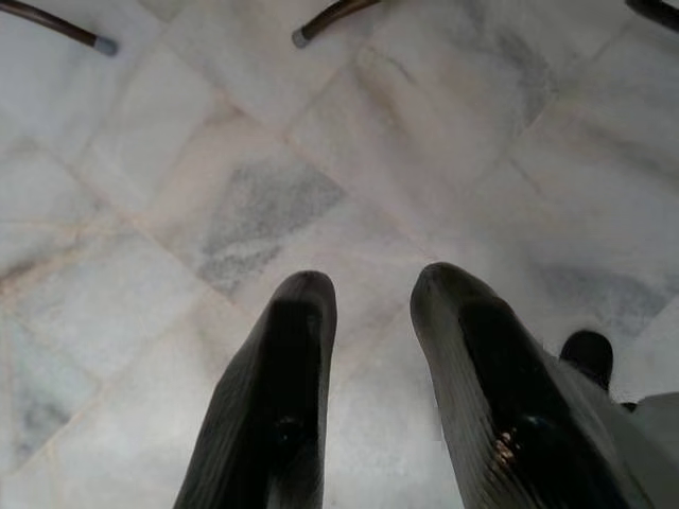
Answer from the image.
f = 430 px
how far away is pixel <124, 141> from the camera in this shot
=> Pixel <124, 141> sits about 72.4 cm away.
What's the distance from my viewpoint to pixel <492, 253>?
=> The camera is 65.8 cm from pixel <492, 253>.
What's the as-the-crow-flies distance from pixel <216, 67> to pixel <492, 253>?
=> Roughly 54.2 cm in a straight line.
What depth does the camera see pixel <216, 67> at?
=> 71.5 cm.
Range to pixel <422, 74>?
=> 68.8 cm from the camera.
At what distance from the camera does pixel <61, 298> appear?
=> 71.2 cm from the camera.
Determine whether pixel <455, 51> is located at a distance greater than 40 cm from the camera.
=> yes
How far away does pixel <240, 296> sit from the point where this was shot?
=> I'd estimate 68.5 cm.
